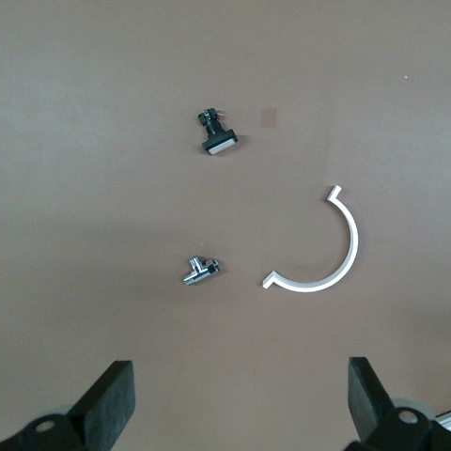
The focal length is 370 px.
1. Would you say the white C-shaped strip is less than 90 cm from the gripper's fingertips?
Yep.
